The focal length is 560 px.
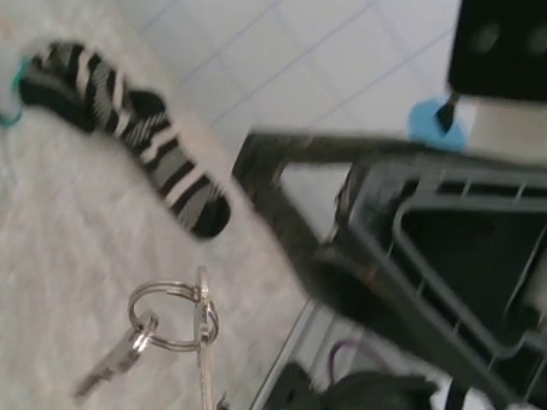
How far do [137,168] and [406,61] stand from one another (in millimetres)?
312

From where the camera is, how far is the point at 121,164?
19.80 inches

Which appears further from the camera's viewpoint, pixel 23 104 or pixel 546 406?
pixel 23 104

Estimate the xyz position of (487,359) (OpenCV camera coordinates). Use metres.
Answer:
(0.053, 0.039, 0.144)

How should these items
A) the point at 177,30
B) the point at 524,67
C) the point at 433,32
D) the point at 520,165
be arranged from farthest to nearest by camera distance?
1. the point at 177,30
2. the point at 433,32
3. the point at 524,67
4. the point at 520,165

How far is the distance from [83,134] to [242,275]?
20.9 cm

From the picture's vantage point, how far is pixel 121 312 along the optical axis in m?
0.423

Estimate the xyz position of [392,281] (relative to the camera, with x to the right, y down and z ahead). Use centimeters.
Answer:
(2.6, 1.7, 12.9)

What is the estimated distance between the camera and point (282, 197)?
15.8cm

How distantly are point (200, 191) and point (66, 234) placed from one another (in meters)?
0.171

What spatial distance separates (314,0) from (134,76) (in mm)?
212

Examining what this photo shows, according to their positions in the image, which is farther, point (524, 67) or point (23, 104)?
point (23, 104)

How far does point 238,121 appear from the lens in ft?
2.349

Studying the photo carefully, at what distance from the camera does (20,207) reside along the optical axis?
39.4 centimetres

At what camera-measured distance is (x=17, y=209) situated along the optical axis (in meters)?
0.391

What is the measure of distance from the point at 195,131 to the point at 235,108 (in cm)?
10.5

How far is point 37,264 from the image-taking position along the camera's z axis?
0.383m

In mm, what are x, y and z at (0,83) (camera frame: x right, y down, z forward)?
(-207, -93, 410)

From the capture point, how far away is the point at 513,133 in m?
0.201

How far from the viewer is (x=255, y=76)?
685mm

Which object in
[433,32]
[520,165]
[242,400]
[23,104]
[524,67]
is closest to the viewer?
[520,165]

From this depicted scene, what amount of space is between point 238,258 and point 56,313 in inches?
9.11

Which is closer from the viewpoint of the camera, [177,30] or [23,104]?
[23,104]
